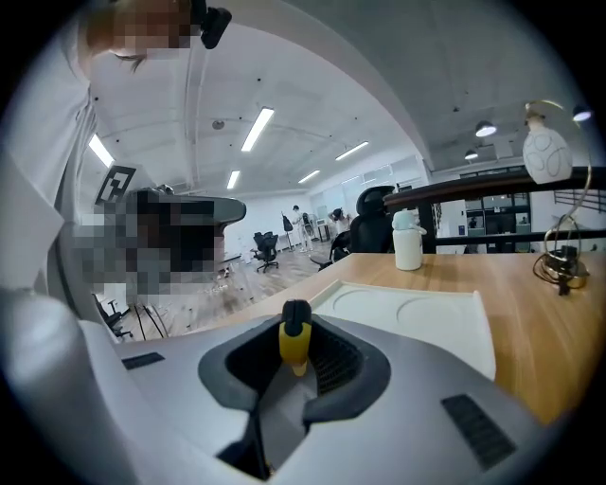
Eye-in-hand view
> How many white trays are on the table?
Just one
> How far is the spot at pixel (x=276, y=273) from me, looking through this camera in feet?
Estimated at 10.9ft.
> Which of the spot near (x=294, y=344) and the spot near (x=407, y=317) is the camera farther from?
The spot near (x=407, y=317) sits farther back.
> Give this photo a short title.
Gripper at work in an open office
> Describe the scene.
A grey gripper holds a small yellow and black object near a wooden table with a tray, a bottle and a lamp on it. Behind it is a bright, open office with black chairs, ceiling lights and a few people. Parts of the left side are pixelated.
